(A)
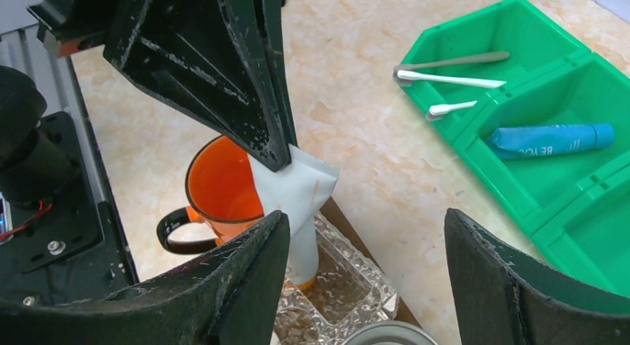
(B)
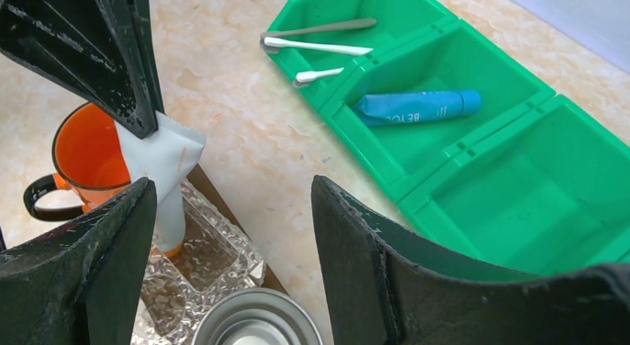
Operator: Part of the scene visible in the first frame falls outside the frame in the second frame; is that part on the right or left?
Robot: left
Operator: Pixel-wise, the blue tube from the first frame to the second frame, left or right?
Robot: left
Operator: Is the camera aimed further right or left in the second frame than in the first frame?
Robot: right
